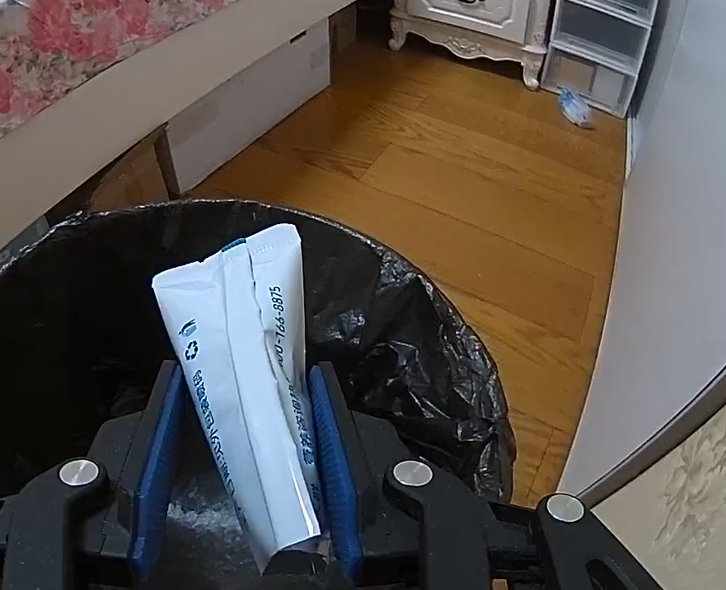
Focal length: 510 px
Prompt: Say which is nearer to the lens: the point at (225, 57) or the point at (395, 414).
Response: The point at (395, 414).

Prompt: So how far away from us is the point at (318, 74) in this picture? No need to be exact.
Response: Roughly 137 cm.

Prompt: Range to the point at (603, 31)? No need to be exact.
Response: Roughly 133 cm.

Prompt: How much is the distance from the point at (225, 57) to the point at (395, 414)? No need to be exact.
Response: Roughly 95 cm.

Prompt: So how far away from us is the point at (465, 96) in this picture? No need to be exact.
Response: Roughly 146 cm.

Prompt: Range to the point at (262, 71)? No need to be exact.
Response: Roughly 113 cm.

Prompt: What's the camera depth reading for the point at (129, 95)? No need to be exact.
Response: Roughly 76 cm.

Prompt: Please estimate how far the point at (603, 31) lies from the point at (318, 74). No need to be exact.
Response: Roughly 93 cm.

